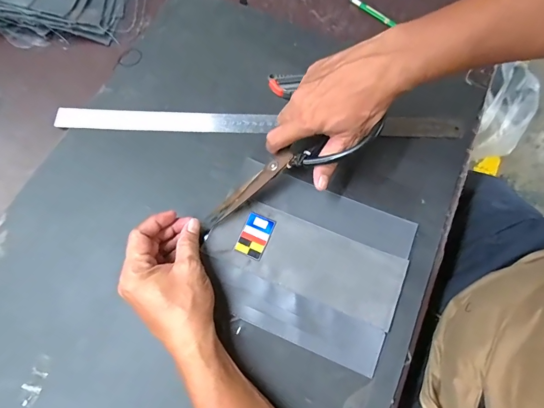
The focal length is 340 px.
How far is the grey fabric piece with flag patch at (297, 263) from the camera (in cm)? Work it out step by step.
Endpoints: (208, 233), (397, 305)
Real span ~ 22.8 cm
Apparent span = sqrt((397 - 208)**2 + (305 - 233)**2) = 202 px
Depth = focal length * real span / apparent span = 340 * 22.8 / 202 = 38.4 cm
